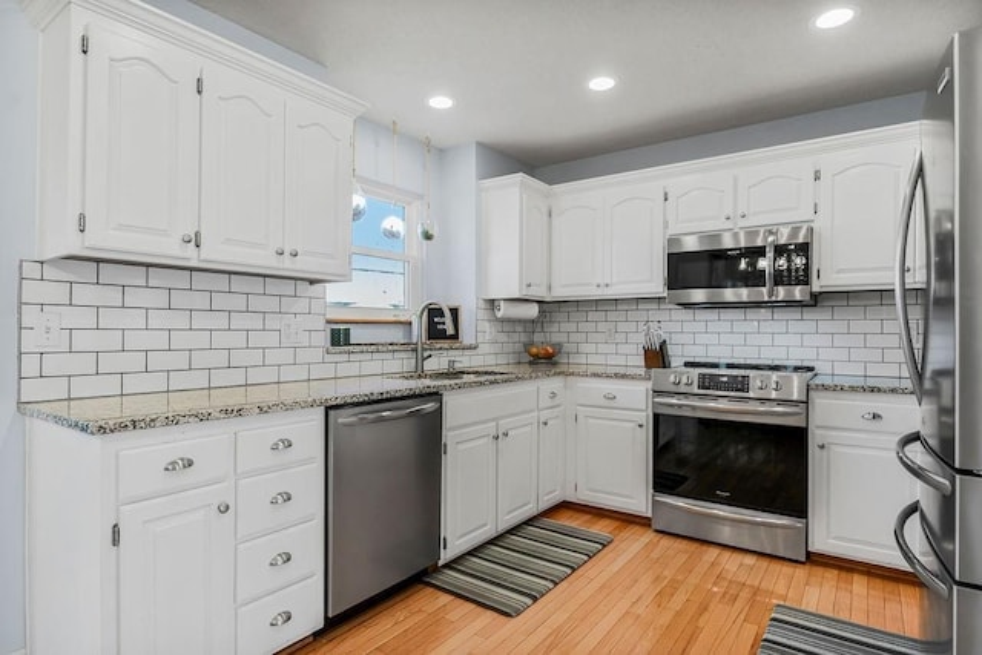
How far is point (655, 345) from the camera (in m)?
3.701
